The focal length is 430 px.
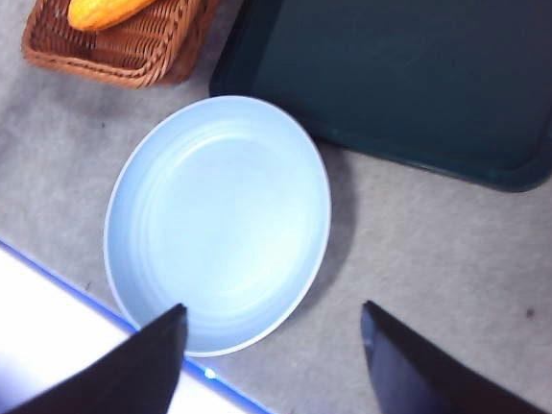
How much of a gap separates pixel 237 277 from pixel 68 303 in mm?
173

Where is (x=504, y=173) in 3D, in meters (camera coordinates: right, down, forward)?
(0.137, -0.020, 0.263)

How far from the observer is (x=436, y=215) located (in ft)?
0.92

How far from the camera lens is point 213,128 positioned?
36.3 centimetres

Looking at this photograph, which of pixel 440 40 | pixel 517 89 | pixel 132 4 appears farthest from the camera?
pixel 132 4

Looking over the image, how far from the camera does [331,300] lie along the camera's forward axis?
11.67 inches

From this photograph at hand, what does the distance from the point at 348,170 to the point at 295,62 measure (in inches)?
4.06

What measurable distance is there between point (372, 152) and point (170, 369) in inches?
9.11

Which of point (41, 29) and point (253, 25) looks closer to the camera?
point (253, 25)

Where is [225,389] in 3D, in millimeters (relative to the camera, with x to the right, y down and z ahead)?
(-37, 132, 313)

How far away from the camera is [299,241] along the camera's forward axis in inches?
12.42

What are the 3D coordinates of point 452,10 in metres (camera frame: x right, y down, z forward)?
(0.122, -0.136, 0.302)

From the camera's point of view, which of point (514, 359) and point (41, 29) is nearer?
point (514, 359)

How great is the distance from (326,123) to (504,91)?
11.7cm

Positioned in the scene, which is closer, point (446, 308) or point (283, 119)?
point (446, 308)

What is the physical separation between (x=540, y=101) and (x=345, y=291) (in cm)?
16.9

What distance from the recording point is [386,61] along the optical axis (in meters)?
0.31

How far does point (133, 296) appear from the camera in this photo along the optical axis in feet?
1.13

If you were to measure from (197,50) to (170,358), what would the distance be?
331 mm

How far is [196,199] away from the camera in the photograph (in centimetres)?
36.3

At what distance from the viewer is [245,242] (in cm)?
33.4

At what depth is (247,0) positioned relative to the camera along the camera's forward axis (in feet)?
1.26

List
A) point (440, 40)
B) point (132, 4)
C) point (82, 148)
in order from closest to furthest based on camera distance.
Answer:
point (440, 40)
point (132, 4)
point (82, 148)
